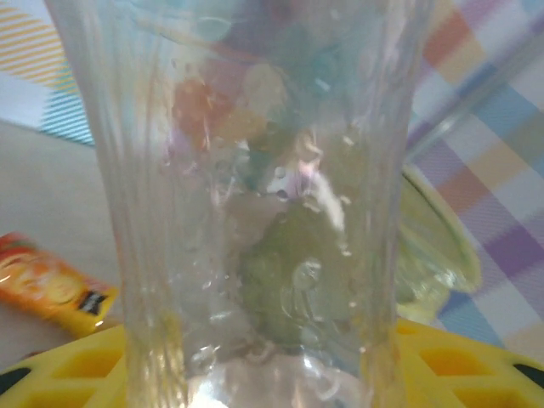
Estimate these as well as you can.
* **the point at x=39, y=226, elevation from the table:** 0.00 meters
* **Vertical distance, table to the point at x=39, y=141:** 0.00 meters
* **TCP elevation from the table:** 0.33 meters
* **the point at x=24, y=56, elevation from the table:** 0.11 meters
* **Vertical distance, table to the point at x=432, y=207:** 0.28 meters
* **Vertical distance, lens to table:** 0.40 meters
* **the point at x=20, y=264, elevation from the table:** 0.06 meters
